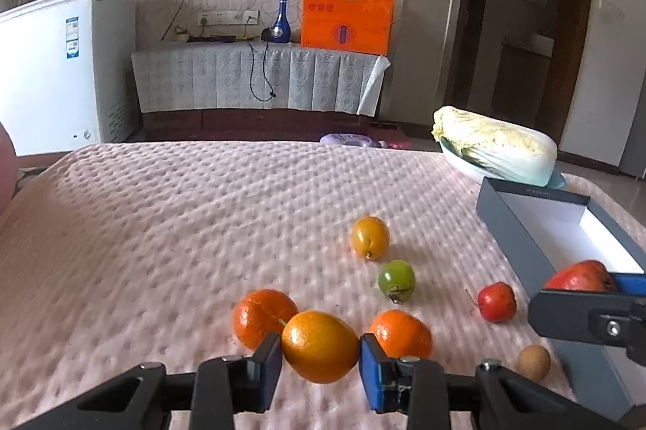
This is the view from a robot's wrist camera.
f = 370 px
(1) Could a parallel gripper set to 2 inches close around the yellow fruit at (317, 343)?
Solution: yes
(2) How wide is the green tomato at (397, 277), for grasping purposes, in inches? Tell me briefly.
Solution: Probably around 1.1 inches.
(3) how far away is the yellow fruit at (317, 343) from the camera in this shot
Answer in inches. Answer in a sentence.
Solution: The camera is 5.4 inches from the yellow fruit at (317, 343).
